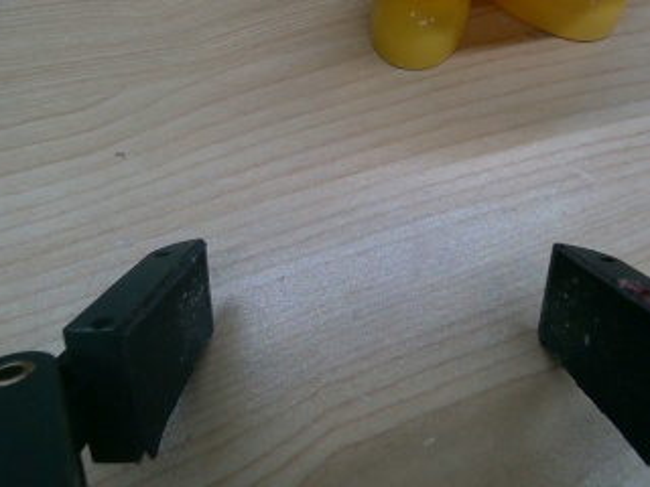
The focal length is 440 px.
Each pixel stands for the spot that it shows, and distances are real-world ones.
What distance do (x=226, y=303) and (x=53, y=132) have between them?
7.9 cm

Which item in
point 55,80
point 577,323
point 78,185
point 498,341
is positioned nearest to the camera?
point 577,323

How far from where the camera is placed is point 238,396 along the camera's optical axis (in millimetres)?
96

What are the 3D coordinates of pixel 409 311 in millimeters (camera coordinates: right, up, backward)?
(20, -16, -104)

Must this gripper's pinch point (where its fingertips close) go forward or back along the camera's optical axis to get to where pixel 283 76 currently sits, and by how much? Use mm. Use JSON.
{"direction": "forward", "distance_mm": 30}

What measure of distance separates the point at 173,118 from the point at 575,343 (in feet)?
0.398

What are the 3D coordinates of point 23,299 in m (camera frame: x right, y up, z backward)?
(-0.073, -0.014, -0.107)

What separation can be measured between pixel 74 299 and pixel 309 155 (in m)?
0.071

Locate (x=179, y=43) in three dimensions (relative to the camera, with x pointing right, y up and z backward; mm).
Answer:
(-50, 69, -151)

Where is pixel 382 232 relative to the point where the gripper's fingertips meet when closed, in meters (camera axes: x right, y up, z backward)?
(0.003, 0.010, -0.002)

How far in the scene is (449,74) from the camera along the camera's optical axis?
0.143 meters

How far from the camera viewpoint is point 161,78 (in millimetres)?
143

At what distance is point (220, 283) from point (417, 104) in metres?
0.081

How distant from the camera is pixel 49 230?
116 millimetres

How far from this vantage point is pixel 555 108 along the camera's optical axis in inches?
5.33

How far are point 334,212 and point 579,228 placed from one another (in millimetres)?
65

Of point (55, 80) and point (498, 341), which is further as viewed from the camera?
point (55, 80)

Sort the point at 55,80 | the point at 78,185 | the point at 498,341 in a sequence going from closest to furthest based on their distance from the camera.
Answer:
the point at 498,341 → the point at 78,185 → the point at 55,80

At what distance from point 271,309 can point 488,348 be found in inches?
2.01

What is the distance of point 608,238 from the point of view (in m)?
0.113

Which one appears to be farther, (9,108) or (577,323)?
(9,108)

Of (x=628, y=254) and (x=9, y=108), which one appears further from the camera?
(x=9, y=108)

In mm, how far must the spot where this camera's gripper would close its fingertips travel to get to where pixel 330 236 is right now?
14

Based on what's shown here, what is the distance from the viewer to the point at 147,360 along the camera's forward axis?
2.61 inches

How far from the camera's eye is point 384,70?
14.4cm

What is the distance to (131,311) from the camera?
0.211 feet

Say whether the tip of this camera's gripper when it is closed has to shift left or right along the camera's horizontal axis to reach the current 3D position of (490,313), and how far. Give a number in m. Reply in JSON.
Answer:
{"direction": "right", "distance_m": 0.028}
